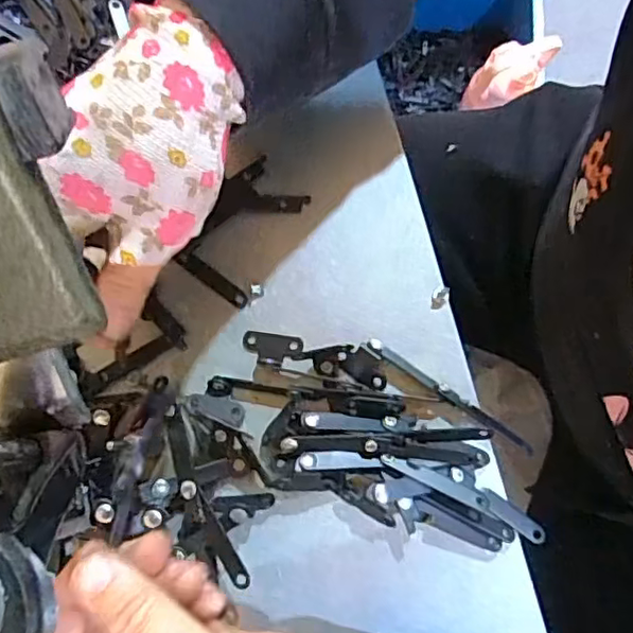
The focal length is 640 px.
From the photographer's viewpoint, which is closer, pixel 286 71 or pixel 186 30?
pixel 186 30

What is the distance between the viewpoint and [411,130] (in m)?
0.521

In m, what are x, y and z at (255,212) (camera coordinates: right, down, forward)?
(-0.031, -0.053, 0.326)

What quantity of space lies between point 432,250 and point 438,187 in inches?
8.01

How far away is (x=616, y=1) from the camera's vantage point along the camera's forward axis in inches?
31.08

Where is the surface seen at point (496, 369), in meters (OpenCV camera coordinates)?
(0.172, 0.051, 0.612)

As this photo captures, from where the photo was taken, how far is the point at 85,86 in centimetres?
22.5

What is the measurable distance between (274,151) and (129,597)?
21.8cm

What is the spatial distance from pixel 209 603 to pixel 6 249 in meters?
0.160

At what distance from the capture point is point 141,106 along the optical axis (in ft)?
0.716

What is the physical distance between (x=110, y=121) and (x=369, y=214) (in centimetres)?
14.6

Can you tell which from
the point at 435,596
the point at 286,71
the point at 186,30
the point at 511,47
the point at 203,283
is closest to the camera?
the point at 186,30

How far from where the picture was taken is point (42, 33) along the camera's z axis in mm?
355

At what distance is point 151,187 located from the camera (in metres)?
0.224

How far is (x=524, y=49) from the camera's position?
85.6 centimetres

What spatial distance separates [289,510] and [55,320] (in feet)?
0.578

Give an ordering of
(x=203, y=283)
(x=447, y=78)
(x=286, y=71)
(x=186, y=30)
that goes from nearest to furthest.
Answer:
(x=186, y=30) < (x=286, y=71) < (x=203, y=283) < (x=447, y=78)

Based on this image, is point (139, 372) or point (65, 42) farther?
point (65, 42)

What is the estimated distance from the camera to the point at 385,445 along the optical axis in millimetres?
289

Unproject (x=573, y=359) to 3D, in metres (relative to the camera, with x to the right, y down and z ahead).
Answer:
(0.169, 0.029, 0.422)

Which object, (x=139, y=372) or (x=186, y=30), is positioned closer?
(x=186, y=30)

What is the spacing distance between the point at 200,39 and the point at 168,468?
182 millimetres

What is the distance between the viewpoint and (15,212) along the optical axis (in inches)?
5.43
